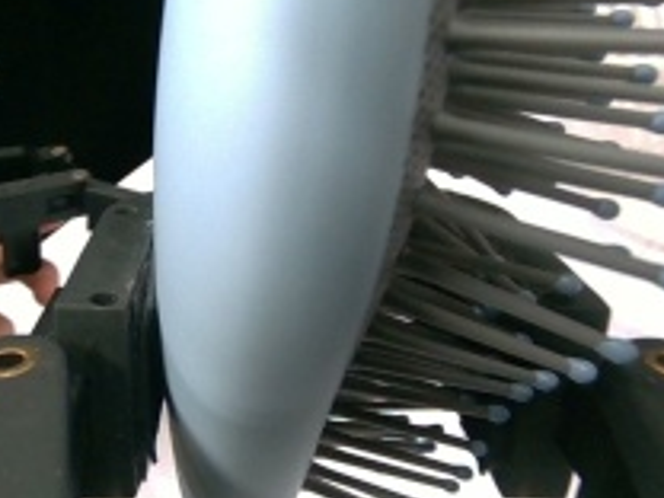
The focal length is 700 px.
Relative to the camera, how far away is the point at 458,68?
0.227ft

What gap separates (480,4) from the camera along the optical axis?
6.9 cm

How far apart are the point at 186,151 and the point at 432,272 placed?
0.03 metres

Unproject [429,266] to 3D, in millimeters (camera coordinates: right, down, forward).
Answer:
(10, 2, 77)

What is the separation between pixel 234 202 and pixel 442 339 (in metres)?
0.04

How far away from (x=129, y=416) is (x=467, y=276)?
1.61 inches

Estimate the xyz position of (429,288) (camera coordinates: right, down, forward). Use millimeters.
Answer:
(10, 4, 78)

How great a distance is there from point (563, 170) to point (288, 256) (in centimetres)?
2.9

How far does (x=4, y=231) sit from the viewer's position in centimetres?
26.6

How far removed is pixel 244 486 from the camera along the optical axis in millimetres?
78

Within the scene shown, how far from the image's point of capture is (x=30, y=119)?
1113mm

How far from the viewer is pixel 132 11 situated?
118.1cm

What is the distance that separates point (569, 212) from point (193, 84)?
29.7 centimetres

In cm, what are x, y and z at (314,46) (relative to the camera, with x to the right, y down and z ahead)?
(-0.1, -1.4, 4.9)

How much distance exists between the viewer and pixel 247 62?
0.165 ft

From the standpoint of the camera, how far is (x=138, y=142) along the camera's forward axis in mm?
1254

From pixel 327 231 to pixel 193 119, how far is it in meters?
0.01

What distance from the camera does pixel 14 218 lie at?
0.878ft
